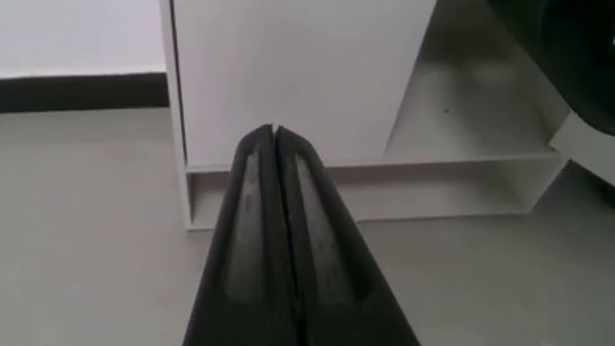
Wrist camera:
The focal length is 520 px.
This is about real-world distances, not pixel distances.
the spot at <119, 157> / the spot at <323, 124> distance: 32.4 cm
the spot at <614, 116> depth from viewpoint: 35.3 cm
distance between the spot at <339, 97> and the spot at <614, 116>: 23.5 cm
camera range to the spot at <339, 97>: 51.8 cm
Distance (the spot at <503, 304>, the spot at <438, 307>): 8.5 cm
estimated depth of the spot at <438, 307>: 66.0 cm
camera-to-spot at <119, 157> distance: 69.8 cm
the spot at <503, 304> depth estimate: 67.9 cm
